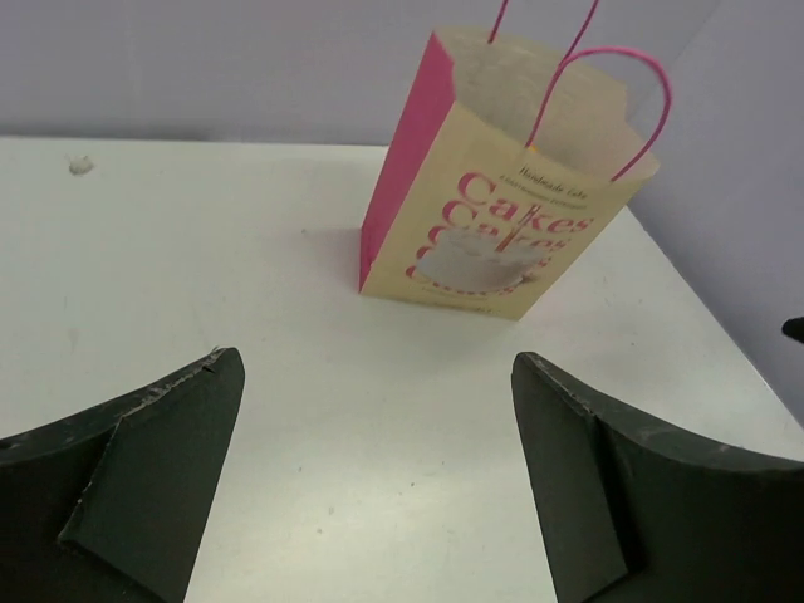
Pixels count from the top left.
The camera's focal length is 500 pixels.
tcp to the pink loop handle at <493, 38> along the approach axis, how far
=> approximately 40.8 cm
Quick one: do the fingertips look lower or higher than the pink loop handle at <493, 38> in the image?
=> lower
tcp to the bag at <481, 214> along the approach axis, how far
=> approximately 26.0 cm
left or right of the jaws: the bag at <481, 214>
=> right
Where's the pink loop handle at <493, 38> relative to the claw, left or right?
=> right
